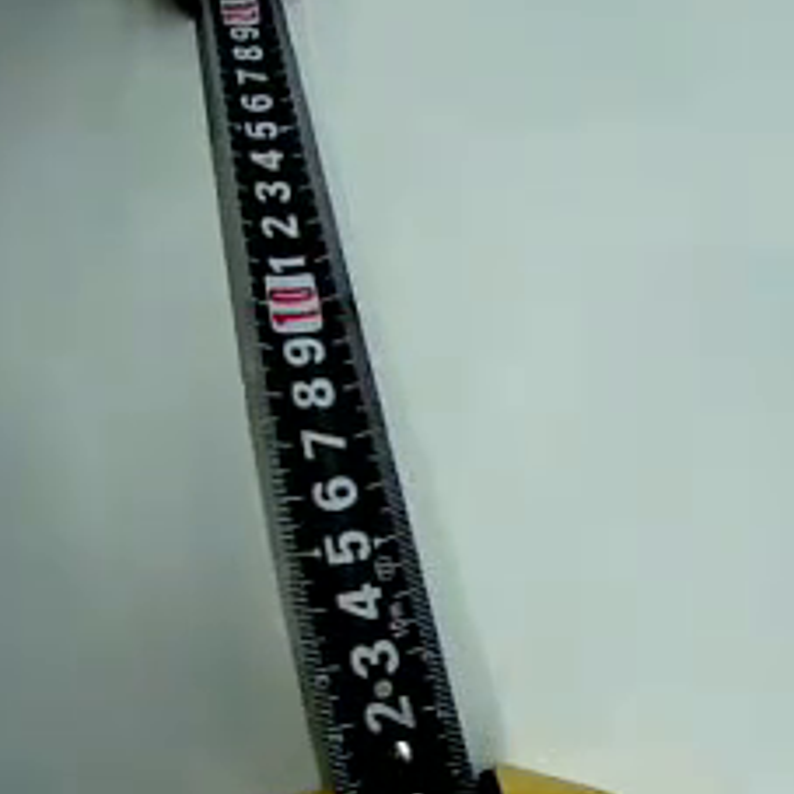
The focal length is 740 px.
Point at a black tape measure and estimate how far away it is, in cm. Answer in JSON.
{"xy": [362, 624], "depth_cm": 12.3}
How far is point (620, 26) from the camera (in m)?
0.180
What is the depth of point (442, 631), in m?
0.136
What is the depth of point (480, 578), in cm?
13.8
